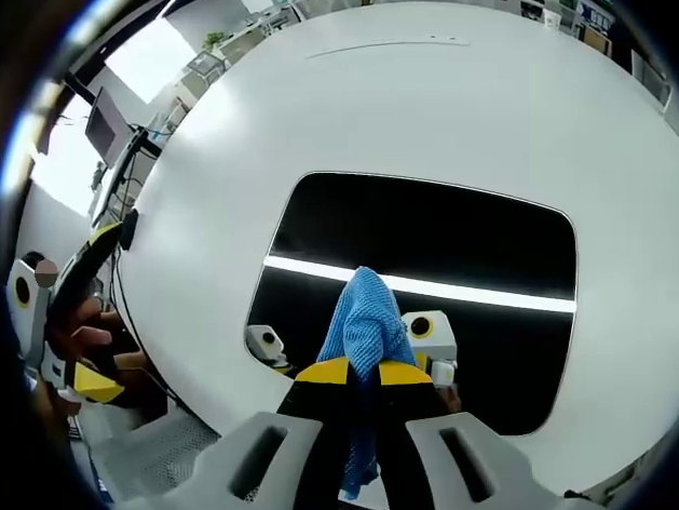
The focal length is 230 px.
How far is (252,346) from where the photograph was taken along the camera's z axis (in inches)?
6.13

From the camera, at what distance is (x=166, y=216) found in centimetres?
28.3

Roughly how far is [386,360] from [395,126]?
7.43 inches

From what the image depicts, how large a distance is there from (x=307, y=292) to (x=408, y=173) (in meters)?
0.12

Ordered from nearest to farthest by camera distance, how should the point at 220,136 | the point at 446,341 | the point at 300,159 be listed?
1. the point at 446,341
2. the point at 300,159
3. the point at 220,136

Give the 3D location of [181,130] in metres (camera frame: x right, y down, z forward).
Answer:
(-0.431, -0.337, 0.437)

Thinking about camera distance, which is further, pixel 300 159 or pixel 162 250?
pixel 162 250

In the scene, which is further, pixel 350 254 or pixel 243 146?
pixel 243 146

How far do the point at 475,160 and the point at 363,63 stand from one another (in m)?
0.24

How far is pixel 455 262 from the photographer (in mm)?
126

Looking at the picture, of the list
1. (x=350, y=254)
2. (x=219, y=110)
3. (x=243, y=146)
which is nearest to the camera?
(x=350, y=254)

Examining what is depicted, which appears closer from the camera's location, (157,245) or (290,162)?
(290,162)

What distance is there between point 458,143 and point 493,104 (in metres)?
0.09

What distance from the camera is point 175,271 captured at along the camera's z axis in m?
0.23

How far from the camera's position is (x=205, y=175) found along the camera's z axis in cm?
26.7

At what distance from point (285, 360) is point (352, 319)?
7.1 cm

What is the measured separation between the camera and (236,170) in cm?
23.8

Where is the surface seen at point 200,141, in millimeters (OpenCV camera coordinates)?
(-264, -214, 330)

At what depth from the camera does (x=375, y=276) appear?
0.12 m

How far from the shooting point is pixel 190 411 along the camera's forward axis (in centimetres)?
16.2

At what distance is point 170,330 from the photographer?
0.667 feet

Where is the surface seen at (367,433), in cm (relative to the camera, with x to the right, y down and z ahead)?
(1.1, 7.7, 7.5)

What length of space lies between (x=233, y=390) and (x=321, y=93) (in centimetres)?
34.1
